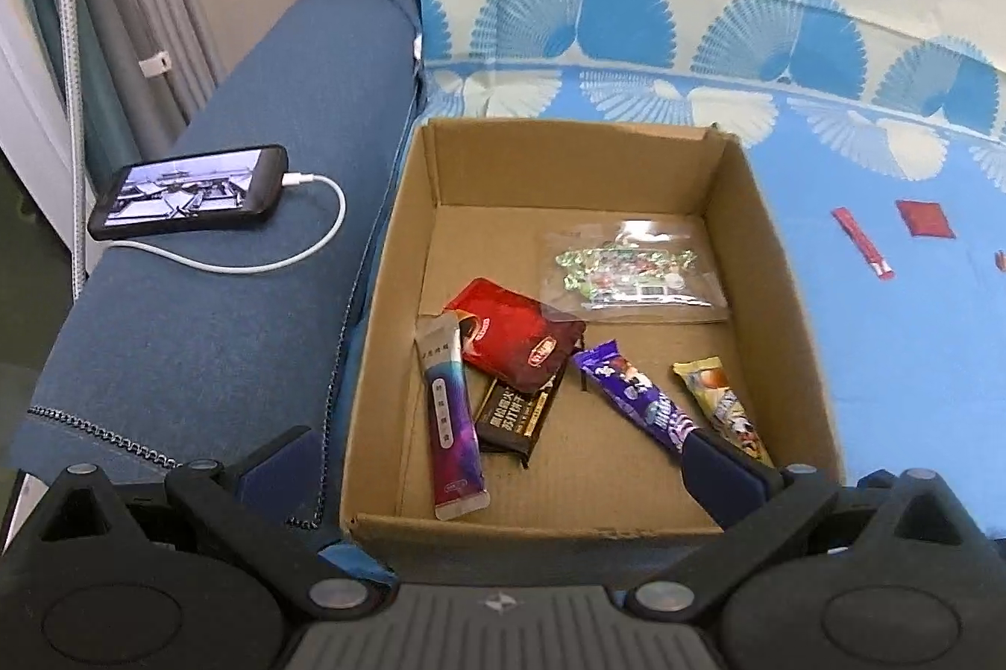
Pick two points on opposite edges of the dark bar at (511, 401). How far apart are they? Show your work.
Actual size ≈ 4.6 cm
Edges: (488, 392), (547, 416)
Size in the image = √((547 − 488)² + (416 − 392)²) = 64 px
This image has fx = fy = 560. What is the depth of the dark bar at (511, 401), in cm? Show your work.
Distance from the camera = focal length × actual size / size in the image = 560 × 4.6 / 64 = 40.2 cm
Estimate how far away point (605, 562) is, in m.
0.280
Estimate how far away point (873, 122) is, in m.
0.648
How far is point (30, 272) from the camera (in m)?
0.909
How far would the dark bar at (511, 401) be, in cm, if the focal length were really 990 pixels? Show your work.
Distance from the camera = focal length × actual size / size in the image = 990 × 4.6 / 64 = 71.2 cm
